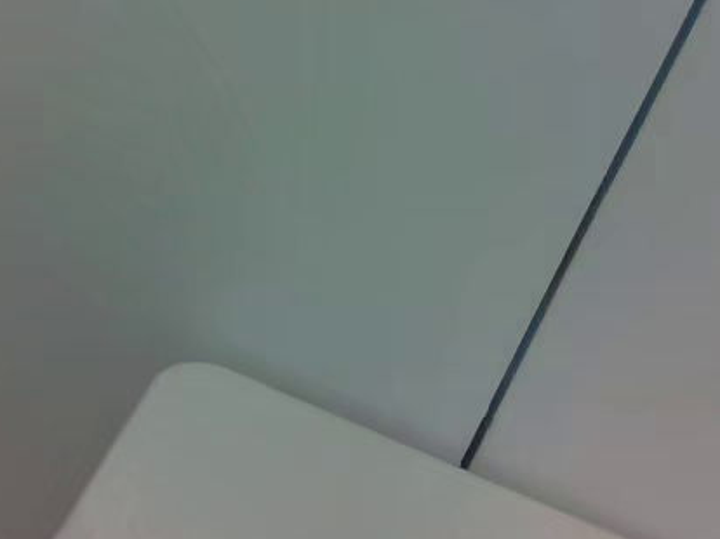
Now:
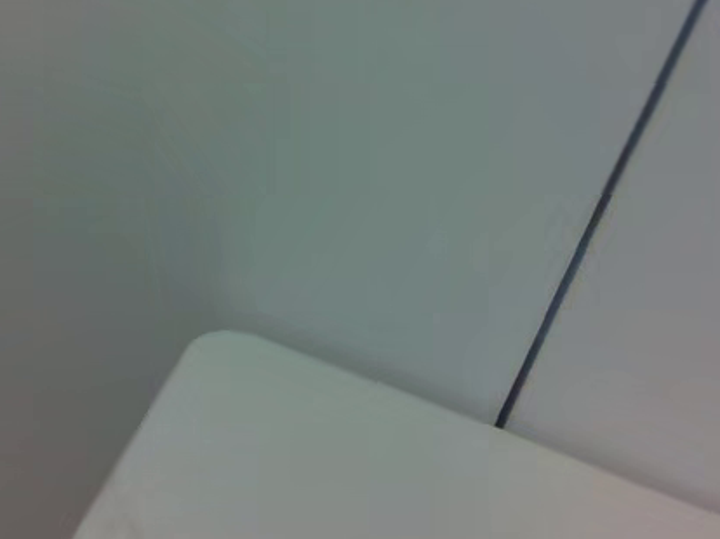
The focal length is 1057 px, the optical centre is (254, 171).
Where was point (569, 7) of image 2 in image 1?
[542, 55]
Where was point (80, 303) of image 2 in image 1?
[48, 332]
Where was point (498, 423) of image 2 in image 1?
[463, 464]
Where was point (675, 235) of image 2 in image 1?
[641, 281]
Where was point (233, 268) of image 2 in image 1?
[203, 301]
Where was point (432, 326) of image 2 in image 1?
[399, 363]
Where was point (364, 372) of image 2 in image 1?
[331, 408]
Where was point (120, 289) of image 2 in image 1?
[88, 319]
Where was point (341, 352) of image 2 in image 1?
[309, 387]
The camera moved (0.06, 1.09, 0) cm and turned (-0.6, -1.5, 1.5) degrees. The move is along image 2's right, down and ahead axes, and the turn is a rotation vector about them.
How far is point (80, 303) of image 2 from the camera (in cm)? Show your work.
In image 1: (48, 332)
Lens distortion: small
With the camera's turn undone = (48, 332) rotated by (0.6, 1.5, -1.5) degrees = (81, 325)
Shift in y = 325 - 303 = 22 px
Pixels from centre = 325 - 171 = 154 px
Depth = (focal length × move down - pixels from centre × move ahead) / shift = (1057 × 1.09 - 154 × 0) / 22 = (1152.13 - 0) / 22 = 1152.13 / 22 = 52.4 cm
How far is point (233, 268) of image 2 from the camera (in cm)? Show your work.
In image 1: (203, 301)
Lens distortion: small
With the camera's turn undone = (203, 301) rotated by (0.6, 1.5, -1.5) degrees = (234, 291)
Shift in y = 291 - 268 = 23 px
Pixels from centre = 291 - 171 = 120 px
Depth = (focal length × move down - pixels from centre × move ahead) / shift = (1057 × 1.09 - 120 × 0) / 23 = (1152.13 - 0) / 23 = 1152.13 / 23 = 50.1 cm
